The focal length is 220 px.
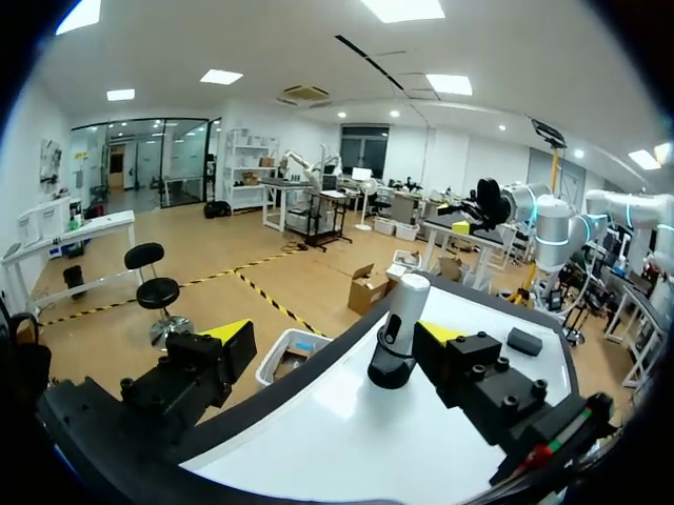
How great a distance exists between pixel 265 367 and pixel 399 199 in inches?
152.78

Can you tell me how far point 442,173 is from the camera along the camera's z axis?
456.2 centimetres

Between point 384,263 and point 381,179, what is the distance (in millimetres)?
3659

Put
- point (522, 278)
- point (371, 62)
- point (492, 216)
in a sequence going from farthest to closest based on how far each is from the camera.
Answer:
point (522, 278)
point (371, 62)
point (492, 216)

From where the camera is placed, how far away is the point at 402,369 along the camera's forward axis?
0.30 meters

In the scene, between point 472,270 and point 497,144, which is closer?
point 472,270

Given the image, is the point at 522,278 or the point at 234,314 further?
the point at 522,278

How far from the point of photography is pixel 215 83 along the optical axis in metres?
2.94

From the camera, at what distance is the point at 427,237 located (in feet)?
13.02

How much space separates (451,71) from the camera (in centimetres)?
185.4

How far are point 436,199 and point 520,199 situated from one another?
12.756 feet

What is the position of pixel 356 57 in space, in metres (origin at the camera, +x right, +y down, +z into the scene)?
(0.254, -2.427, 2.096)

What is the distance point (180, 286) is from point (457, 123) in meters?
5.40

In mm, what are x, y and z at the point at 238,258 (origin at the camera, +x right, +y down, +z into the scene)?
(-1183, 153, 2504)

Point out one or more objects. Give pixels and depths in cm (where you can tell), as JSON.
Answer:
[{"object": "eraser", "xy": [523, 340]}, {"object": "probe", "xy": [398, 328], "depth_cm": 30.3}]

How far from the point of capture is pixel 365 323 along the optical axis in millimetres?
501

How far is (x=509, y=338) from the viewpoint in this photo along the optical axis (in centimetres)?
40.8

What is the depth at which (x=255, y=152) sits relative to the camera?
15.312 feet
